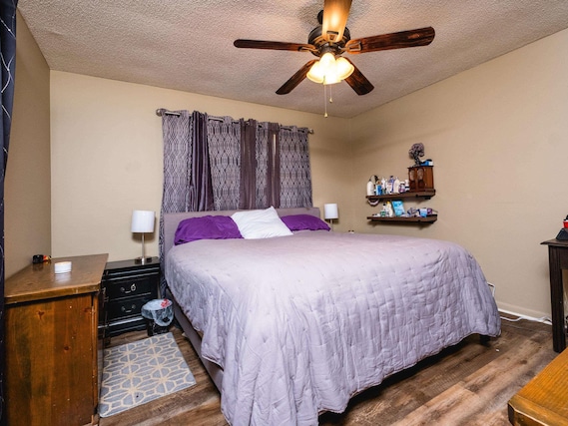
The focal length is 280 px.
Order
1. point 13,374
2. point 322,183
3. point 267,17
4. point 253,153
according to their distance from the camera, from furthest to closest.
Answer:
point 322,183 > point 253,153 > point 267,17 > point 13,374

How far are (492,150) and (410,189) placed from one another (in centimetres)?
92

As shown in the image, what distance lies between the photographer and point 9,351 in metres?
1.28

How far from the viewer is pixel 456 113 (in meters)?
3.07

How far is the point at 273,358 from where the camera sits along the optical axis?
113cm

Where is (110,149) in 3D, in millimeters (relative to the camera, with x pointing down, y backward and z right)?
(-660, -2950, -1792)

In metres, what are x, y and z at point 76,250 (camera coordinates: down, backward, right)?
(0.37, -2.79, -2.02)

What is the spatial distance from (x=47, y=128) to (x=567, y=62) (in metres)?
4.49

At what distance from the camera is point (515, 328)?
236 cm

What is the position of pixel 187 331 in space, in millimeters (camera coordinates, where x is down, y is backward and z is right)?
(921, -2209, -750)

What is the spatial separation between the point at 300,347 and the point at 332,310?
9.3 inches

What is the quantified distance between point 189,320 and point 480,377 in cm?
191

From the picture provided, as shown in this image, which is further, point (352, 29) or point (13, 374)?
point (352, 29)

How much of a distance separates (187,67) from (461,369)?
10.9 feet

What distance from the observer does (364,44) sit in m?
1.80

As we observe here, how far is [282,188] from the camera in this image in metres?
3.84

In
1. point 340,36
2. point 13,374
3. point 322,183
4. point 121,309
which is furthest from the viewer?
point 322,183

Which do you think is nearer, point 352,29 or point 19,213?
point 19,213

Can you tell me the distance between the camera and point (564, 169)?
2334mm

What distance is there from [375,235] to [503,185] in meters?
1.43

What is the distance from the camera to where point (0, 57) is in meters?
1.25

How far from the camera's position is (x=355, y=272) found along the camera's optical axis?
4.90ft

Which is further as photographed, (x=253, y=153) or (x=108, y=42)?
(x=253, y=153)
